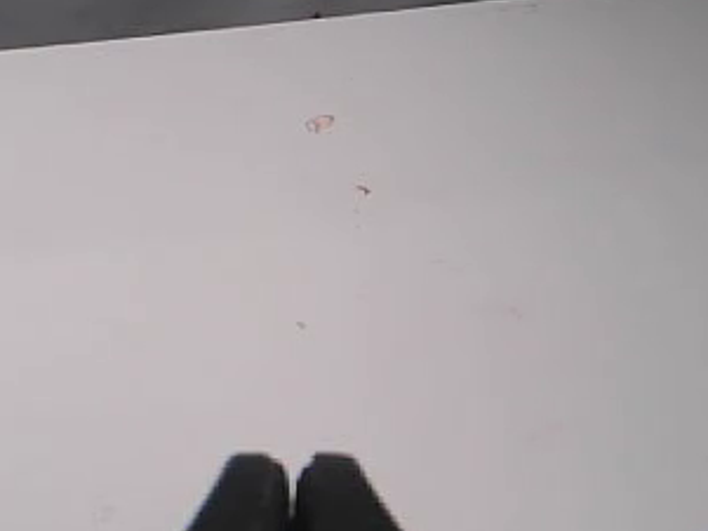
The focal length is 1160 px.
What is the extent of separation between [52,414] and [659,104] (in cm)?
32.6

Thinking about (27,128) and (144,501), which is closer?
(144,501)

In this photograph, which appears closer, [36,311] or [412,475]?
[412,475]

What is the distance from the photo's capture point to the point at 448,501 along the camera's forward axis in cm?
36.1

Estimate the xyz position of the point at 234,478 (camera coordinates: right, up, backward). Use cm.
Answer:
(-1.1, -2.0, -10.7)

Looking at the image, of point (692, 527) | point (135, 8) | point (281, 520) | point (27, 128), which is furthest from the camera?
point (135, 8)

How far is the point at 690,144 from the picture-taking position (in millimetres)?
532

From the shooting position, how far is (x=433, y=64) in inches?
24.13

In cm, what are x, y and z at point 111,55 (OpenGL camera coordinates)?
(-13.6, 11.9, -64.6)

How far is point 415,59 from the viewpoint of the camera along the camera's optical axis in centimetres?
61.9

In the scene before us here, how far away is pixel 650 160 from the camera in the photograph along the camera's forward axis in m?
0.522

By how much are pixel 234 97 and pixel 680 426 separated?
0.990 feet

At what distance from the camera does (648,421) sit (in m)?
0.387

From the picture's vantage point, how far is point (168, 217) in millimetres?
503

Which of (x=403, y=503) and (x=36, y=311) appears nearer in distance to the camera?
(x=403, y=503)

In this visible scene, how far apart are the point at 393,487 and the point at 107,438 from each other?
0.100 meters

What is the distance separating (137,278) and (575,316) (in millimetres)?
173

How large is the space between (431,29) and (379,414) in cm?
31.7

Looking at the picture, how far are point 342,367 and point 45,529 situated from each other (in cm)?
11.9

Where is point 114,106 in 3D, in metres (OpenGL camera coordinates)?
(-0.124, 0.082, -0.594)

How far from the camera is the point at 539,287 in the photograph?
1.478 ft

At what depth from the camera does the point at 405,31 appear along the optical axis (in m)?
0.651

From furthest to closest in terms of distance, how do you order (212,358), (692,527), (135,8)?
1. (135,8)
2. (212,358)
3. (692,527)
